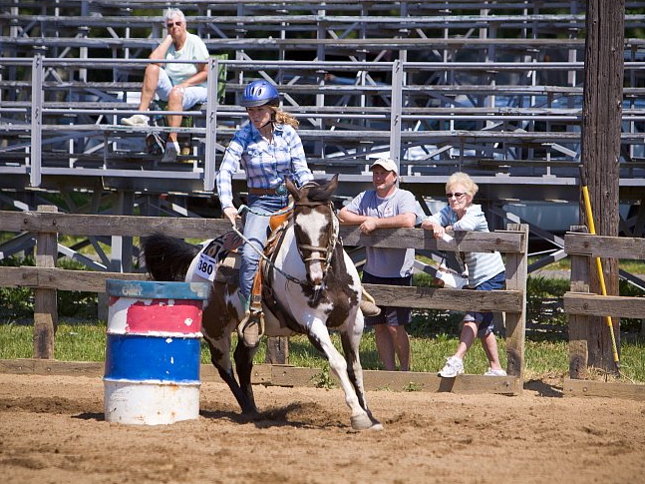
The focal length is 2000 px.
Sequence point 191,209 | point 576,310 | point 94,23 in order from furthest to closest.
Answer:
point 191,209 > point 94,23 > point 576,310

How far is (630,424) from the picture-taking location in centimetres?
1468

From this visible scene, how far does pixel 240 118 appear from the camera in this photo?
2773 centimetres

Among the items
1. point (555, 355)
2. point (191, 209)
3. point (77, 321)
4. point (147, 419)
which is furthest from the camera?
point (191, 209)

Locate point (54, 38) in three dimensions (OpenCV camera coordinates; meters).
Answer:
(-4.34, -3.29, 32.34)

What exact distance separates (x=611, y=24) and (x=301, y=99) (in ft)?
56.0

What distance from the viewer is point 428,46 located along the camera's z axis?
29434 mm

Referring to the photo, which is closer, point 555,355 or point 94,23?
point 555,355

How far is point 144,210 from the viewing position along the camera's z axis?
100.0 ft

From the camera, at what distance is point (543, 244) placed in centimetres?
4537

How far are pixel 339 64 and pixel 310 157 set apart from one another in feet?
6.18

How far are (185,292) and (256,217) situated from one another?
1.32 meters

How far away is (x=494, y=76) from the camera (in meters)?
30.2

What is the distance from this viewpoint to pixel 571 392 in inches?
698

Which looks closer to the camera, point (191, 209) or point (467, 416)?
point (467, 416)

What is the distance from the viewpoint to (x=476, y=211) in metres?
18.3

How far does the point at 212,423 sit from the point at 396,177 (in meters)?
4.60

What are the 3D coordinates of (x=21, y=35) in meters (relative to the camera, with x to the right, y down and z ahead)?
(-5.39, -3.69, 35.72)

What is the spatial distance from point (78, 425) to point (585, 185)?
23.5 ft

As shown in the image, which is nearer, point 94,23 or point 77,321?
point 77,321

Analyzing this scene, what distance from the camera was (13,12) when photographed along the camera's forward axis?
3744cm

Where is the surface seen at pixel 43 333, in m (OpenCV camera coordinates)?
(-2.74, 0.90, 19.63)

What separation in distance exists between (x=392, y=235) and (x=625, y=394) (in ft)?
8.42
